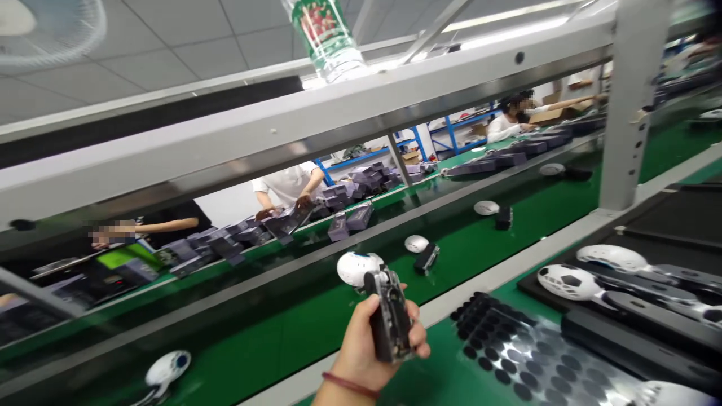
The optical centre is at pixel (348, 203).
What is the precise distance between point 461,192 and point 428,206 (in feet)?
0.610

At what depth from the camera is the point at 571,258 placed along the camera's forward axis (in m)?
0.327

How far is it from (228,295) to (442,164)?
67.39 inches

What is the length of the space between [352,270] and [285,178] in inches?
43.52

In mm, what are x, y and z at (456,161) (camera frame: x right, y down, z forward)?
(906, -475, 1495)

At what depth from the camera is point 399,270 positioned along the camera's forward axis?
46.3cm

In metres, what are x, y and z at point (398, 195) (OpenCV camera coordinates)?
(0.354, -0.079, 1.288)

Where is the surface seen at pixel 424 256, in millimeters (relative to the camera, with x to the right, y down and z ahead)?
(190, 177, 451)

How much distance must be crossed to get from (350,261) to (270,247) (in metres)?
0.897

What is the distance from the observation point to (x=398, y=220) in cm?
81.8

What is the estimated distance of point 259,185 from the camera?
47.22 inches

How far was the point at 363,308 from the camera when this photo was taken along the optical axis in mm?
194

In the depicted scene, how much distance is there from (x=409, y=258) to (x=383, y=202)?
703 mm

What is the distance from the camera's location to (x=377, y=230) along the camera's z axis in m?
0.796

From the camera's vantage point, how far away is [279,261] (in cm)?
108.5

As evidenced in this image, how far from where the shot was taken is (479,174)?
1085mm

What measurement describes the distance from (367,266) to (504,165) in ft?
3.886

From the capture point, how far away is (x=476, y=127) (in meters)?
3.937
